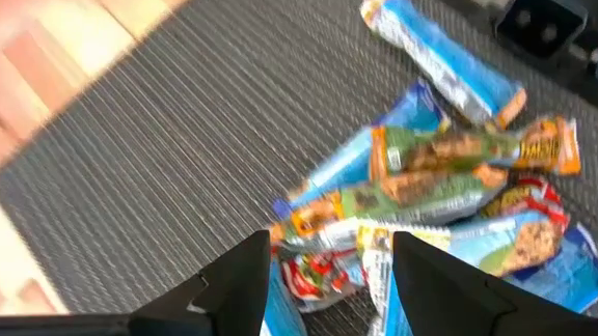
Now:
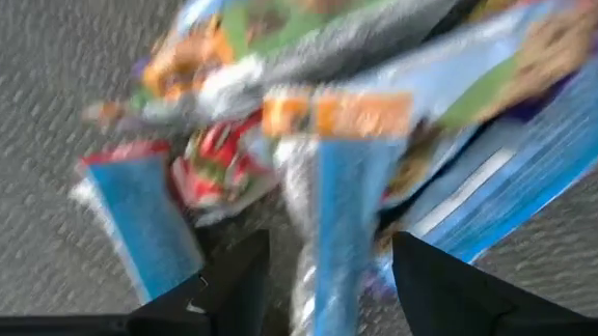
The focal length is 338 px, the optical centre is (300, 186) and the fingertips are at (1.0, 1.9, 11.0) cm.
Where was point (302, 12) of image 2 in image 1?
[389, 201]
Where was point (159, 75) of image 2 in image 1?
[301, 220]
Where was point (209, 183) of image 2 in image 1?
[311, 284]
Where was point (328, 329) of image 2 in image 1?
out of view
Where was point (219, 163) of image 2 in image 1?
[319, 274]
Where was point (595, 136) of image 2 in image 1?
[574, 297]
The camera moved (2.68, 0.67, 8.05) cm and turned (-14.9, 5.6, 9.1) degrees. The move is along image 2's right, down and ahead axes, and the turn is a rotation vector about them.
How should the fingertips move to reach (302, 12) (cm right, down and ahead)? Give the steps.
Match in image 1: (389, 201)
Lens distortion: small
With the camera's turn undone = (389, 201) rotated by (14.9, -5.6, -9.1) degrees = (351, 101)
Disparity in y = 101 - 12 = 89 px
Pixels from centre = 101 - 186 = -85 px
Depth = (focal length × move down - pixels from centre × move ahead) / disparity = (338 × 0.67 - (-85) × 8.05) / 89 = (226.46 - (-684.25)) / 89 = 910.71 / 89 = 10.2 cm
Right of the camera = (x - centre x) × depth / focal length = (302 - 300) × 10.2 / 338 = 0.1 cm
Down from the camera = (y - centre y) × depth / focal length = (12 - 186) × 10.2 / 338 = -5.3 cm
Offset = (right, down, depth) - fingertips = (0.1, -5.3, 10.2) - (1.0, 1.9, 11.0) = (-0.9, -7.2, -0.8) cm
If I closed now, would that point be between the fingertips? no
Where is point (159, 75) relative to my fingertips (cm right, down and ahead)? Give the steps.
Match in image 1: (301, 220)
Lens distortion: small
With the camera's turn undone = (301, 220) rotated by (14.9, -5.6, -9.1) degrees = (266, 134)
Disparity in x = 266 - 159 = 107 px
Pixels from centre = 266 - 300 = -34 px
Depth = (focal length × move right - pixels from centre × move ahead) / disparity = (338 × 2.68 - (-34) × 8.05) / 107 = (905.84 - (-273.7)) / 107 = 1179.54 / 107 = 11.0 cm
Right of the camera = (x - centre x) × depth / focal length = (159 - 300) × 11.0 / 338 = -4.6 cm
Down from the camera = (y - centre y) × depth / focal length = (75 - 186) × 11.0 / 338 = -3.6 cm
Offset = (right, down, depth) - fingertips = (-4.6, -3.6, 11.0) - (1.0, 1.9, 11.0) = (-5.6, -5.5, 0.0) cm
If I closed now, would that point be between the fingertips? no
